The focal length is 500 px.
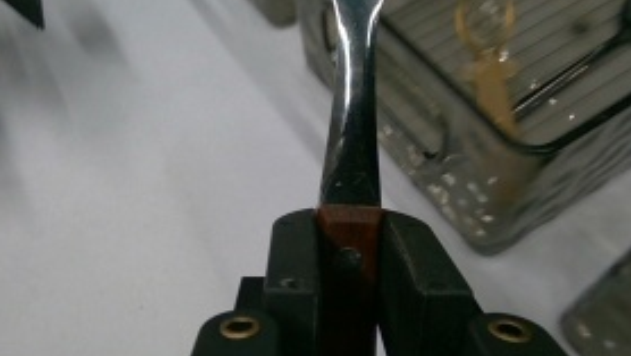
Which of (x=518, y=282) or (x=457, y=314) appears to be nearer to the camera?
(x=457, y=314)

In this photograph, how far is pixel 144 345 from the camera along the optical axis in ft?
0.66

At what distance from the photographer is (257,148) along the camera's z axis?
253 mm

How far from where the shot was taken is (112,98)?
0.29 meters

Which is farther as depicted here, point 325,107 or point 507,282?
point 325,107

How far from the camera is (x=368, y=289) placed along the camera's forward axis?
0.09 m

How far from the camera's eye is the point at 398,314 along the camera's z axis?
0.08 meters

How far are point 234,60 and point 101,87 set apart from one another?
0.271 ft

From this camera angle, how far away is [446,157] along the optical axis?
0.19 metres

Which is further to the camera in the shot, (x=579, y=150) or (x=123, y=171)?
(x=123, y=171)

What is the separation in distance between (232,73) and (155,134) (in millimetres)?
56

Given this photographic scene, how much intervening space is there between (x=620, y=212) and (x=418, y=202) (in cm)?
8.3

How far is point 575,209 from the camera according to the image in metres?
0.21

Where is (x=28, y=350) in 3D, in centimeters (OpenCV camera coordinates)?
(-12.7, 7.6, 20.7)

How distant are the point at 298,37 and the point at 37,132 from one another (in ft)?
0.53

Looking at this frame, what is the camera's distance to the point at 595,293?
15.7 cm

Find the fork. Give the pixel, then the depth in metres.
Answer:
[352, 112], 0.093 metres

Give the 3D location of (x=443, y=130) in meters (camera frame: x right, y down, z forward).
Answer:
(0.046, -0.017, 0.180)
